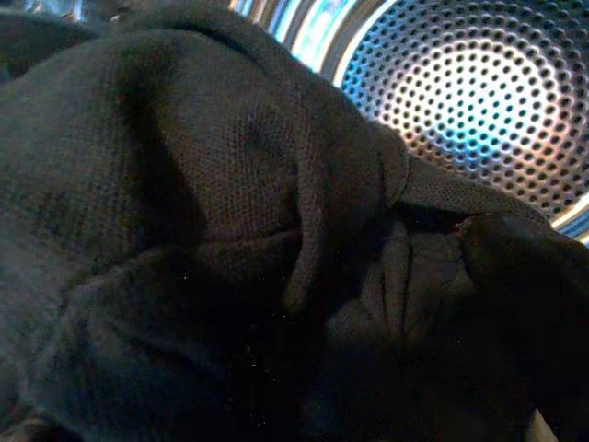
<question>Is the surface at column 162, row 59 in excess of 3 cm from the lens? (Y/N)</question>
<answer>Y.</answer>
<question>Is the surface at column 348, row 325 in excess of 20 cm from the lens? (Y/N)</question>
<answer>N.</answer>
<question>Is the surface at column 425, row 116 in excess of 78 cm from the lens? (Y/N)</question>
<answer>N.</answer>
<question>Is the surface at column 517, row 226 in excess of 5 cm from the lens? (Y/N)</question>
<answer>Y.</answer>
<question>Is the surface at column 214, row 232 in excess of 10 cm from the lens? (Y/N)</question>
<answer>N.</answer>
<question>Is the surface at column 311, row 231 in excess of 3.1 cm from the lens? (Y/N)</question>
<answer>Y.</answer>
